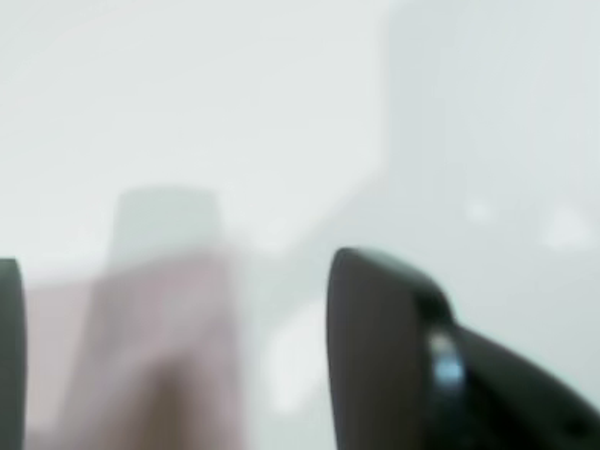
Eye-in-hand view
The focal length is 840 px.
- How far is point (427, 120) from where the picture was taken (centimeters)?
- 18 centimeters
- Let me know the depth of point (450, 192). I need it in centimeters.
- 18 centimeters
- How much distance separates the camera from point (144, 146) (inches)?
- 7 inches
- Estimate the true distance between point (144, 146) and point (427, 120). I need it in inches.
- 2 inches
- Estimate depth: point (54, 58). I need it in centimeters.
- 18 centimeters
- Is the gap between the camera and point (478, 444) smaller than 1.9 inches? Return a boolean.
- false
